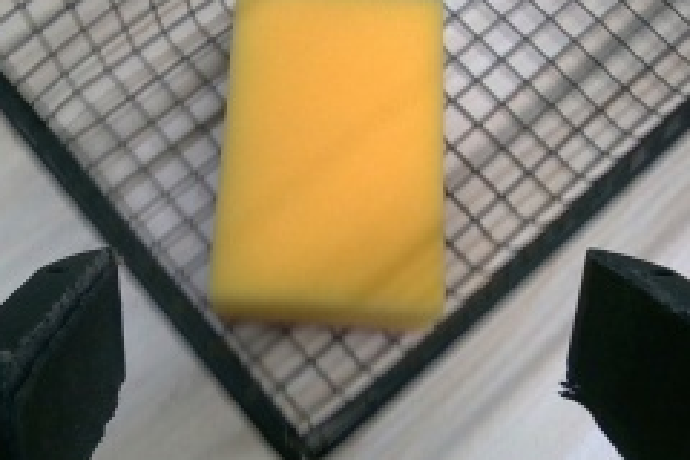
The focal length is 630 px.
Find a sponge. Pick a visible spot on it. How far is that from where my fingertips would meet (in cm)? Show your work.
Where the fingertips would meet: pixel (346, 286), depth ≈ 11.4 cm
Sponge: pixel (332, 159), depth ≈ 18.9 cm
Forward = object depth - fingertip depth = 18.9 - 11.4 = 7.5 cm
Right of the fingertips ≈ 0.2 cm
Down from the fingertips ≈ -3.3 cm
Total distance = √(forward² + right² + down²) = √(7.5² + 0.2² + (-3.3)²) = 8.2 cm
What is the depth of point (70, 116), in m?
0.230
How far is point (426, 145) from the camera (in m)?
0.191
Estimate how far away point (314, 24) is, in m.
0.201
